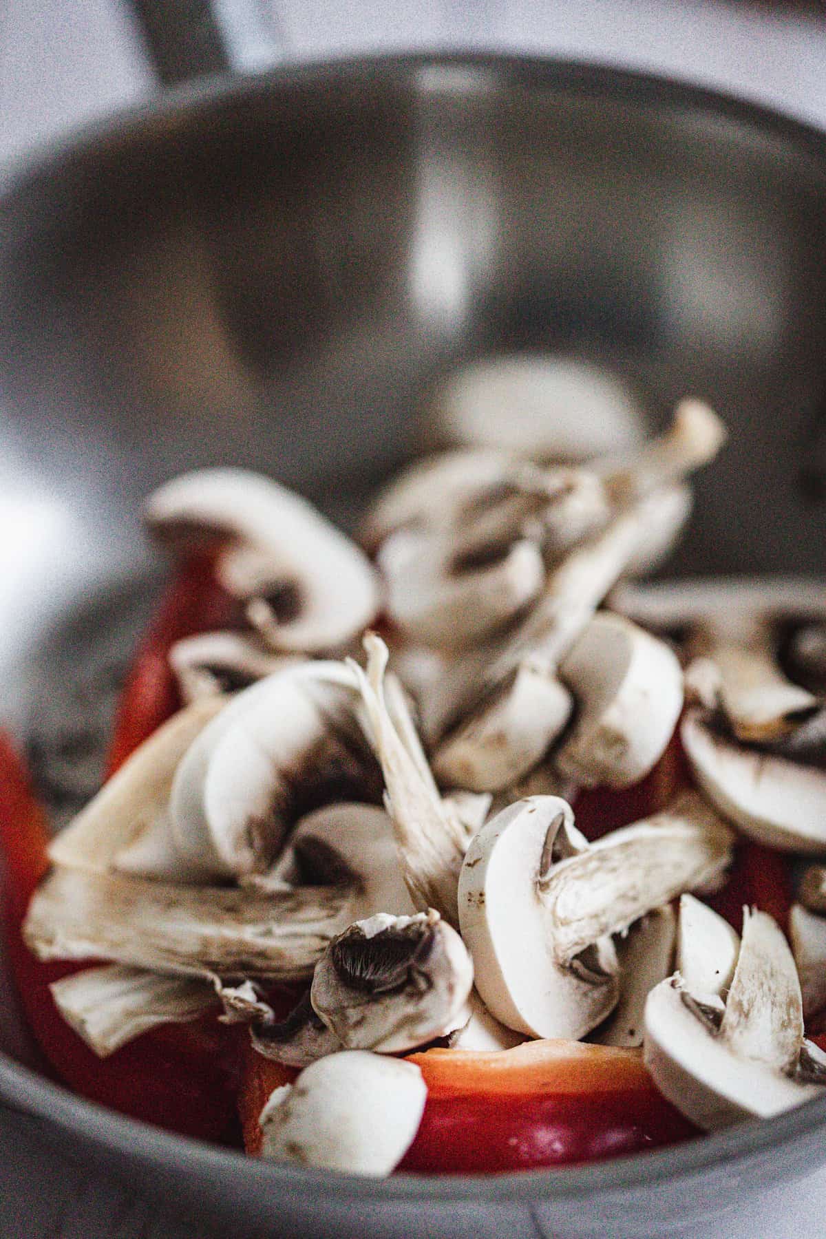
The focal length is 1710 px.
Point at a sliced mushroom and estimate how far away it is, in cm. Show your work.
Location: (184, 926)
Endpoints: (26, 918), (339, 930)
Apparent span = sqrt((339 - 26)^2 + (930 - 918)^2) = 313 px
Actual span ≈ 4.4 cm
Depth = focal length * actual span / apparent span = 1710 * 4.4 / 313 = 24.0 cm
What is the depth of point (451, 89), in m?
0.340
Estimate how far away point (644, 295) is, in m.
0.350
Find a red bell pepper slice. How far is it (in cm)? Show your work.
Location: (153, 650)
Endpoints: (107, 774), (210, 557)
Apparent span = sqrt((210 - 107)^2 + (774 - 557)^2) = 240 px
Actual span ≈ 4.5 cm
Depth = focal length * actual span / apparent span = 1710 * 4.5 / 240 = 32.1 cm
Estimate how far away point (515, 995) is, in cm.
21.6
